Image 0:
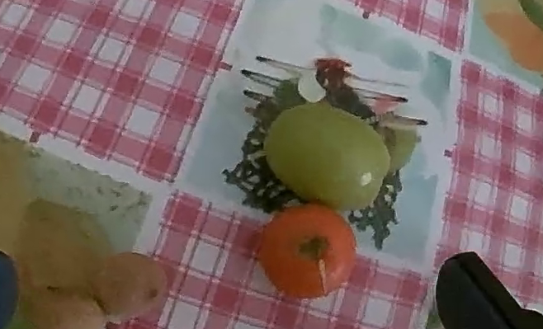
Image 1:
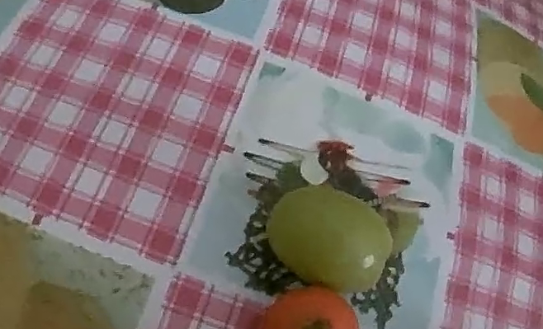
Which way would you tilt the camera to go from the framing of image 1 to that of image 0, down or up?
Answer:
down
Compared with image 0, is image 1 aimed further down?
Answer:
no
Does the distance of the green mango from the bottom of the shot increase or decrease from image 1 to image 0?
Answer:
increase
